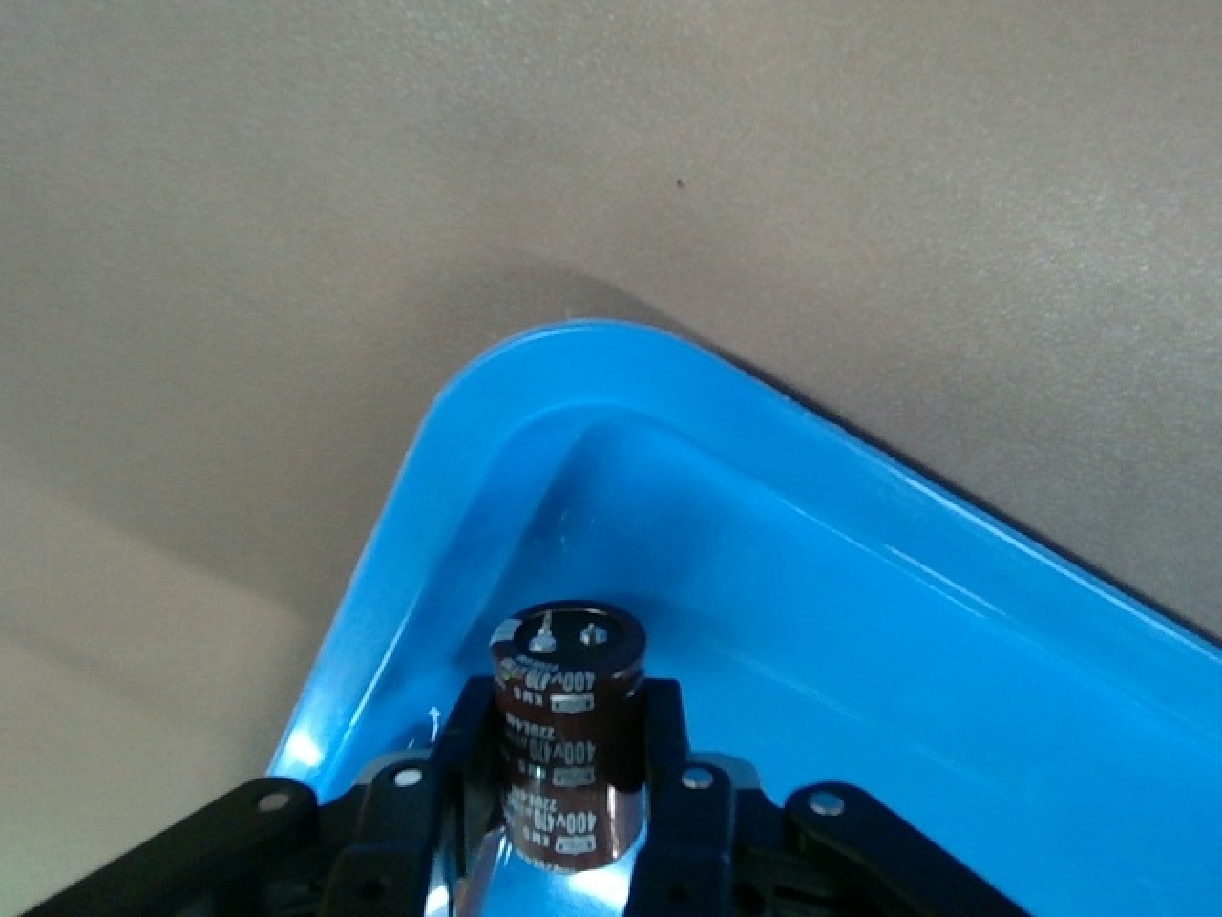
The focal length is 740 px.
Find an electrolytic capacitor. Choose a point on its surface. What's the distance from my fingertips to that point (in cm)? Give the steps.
Where the fingertips would meet: at (570, 746), depth ≈ 16.4 cm
Electrolytic capacitor: at (566, 658), depth ≈ 13.5 cm
Ahead = object depth - fingertip depth = 13.5 - 16.4 = -2.9 cm
Right of the fingertips ≈ 0.1 cm
Down from the fingertips ≈ -2.7 cm
Distance = sqrt(ahead^2 + right^2 + down^2) = sqrt((-2.9)^2 + 0.1^2 + (-2.7)^2) = 4.0 cm
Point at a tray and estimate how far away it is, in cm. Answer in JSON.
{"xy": [854, 629], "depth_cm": 16.1}
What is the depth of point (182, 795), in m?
0.225
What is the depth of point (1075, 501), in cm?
14.3
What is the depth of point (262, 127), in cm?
14.8
